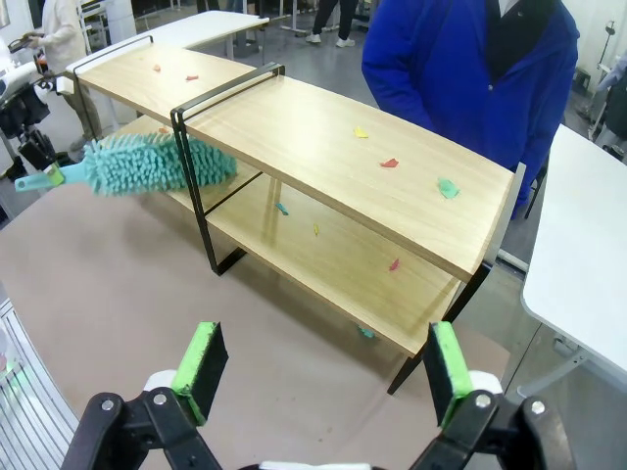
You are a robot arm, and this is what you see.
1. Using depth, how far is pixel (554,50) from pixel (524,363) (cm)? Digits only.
143.9
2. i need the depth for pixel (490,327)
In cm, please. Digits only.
153.7
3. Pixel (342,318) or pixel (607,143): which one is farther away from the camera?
pixel (607,143)
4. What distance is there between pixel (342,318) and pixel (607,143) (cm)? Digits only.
293.4
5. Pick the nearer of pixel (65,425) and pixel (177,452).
pixel (177,452)
